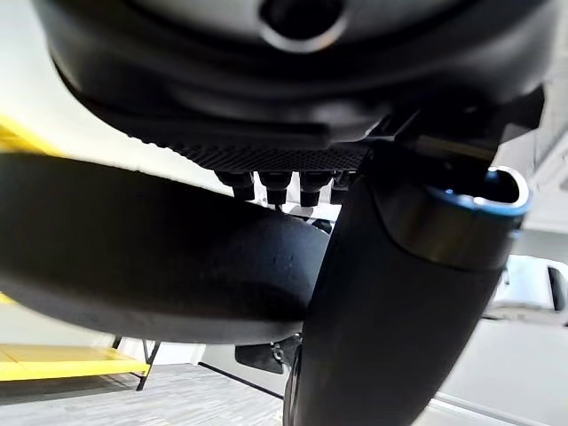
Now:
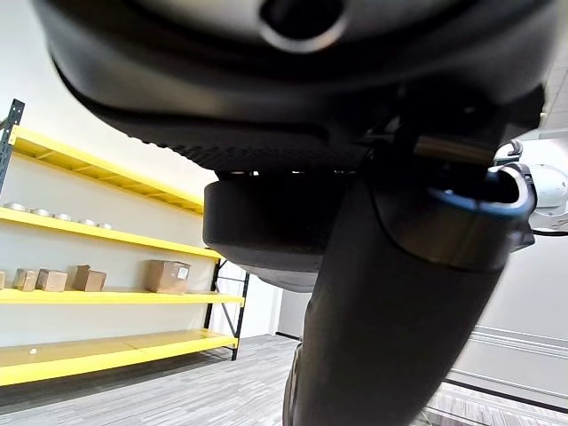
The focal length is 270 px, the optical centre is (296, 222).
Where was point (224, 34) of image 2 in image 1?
on the gripper
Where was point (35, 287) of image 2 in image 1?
out of view
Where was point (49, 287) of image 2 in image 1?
out of view
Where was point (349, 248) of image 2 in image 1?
on the gripper
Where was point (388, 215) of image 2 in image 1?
on the gripper
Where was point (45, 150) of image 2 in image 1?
out of view
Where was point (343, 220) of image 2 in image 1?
on the gripper
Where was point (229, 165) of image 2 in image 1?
on the gripper
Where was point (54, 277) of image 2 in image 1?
out of view
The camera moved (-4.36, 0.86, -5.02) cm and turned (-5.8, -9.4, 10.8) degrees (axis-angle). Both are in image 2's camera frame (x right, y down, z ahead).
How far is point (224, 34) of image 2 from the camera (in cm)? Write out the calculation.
In image 1: it moves with the camera, so can't triangulate
Depth ≈ 4.6 cm
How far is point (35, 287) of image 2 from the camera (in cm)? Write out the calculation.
In image 1: out of view, so can't triangulate
Depth ≈ 134.3 cm
